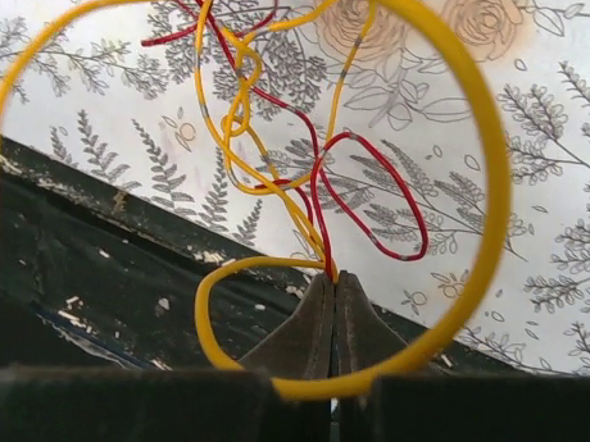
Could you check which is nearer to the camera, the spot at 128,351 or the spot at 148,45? The spot at 148,45 is in front.
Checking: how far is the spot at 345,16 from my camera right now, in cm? About 18.3cm from the camera.
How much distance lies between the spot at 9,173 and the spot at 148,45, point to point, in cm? Around 12.2cm.
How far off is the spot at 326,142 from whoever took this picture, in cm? Its depth is about 19.8cm.
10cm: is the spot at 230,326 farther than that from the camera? Yes
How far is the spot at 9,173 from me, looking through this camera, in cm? Estimated at 28.4cm.
